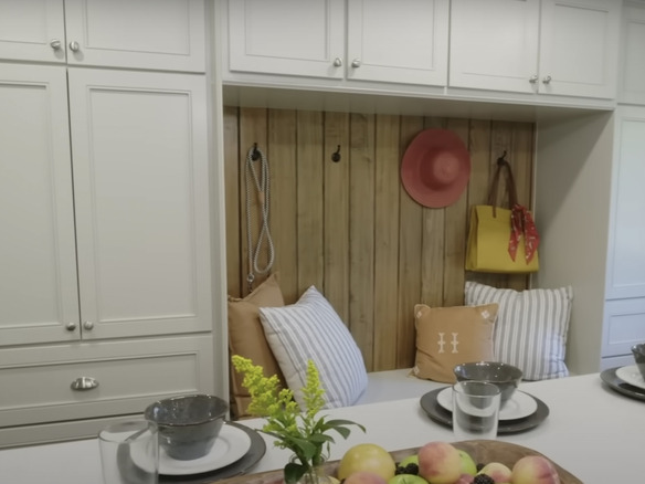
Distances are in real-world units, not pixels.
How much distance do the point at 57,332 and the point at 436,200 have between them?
1.61 metres

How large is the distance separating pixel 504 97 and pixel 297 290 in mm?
1153

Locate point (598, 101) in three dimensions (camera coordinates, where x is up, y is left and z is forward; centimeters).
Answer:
(58, -114, 214)

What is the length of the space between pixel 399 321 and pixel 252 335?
798 mm

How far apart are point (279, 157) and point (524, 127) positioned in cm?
124

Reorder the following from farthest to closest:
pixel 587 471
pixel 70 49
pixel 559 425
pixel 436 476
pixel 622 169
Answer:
pixel 622 169, pixel 70 49, pixel 559 425, pixel 587 471, pixel 436 476

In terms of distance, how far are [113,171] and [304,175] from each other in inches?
31.7

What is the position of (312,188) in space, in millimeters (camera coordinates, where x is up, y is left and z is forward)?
(230, 43, 2289)

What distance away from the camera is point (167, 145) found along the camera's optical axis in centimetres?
176

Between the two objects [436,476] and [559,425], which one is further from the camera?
[559,425]

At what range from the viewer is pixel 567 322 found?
2353 mm

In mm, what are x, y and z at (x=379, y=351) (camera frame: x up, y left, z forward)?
(-504, -263, 2431)

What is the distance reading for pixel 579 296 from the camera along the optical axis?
93.6 inches

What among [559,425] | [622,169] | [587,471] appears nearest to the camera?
[587,471]

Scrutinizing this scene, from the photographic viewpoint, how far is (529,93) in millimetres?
2059

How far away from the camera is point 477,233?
8.08ft

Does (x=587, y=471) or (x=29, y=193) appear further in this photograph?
(x=29, y=193)

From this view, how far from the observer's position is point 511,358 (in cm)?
228

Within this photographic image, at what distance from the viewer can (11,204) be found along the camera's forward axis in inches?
65.6

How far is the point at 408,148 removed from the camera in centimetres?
238

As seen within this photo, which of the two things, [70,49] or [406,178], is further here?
[406,178]

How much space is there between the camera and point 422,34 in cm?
192

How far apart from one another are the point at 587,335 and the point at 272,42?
1.82m
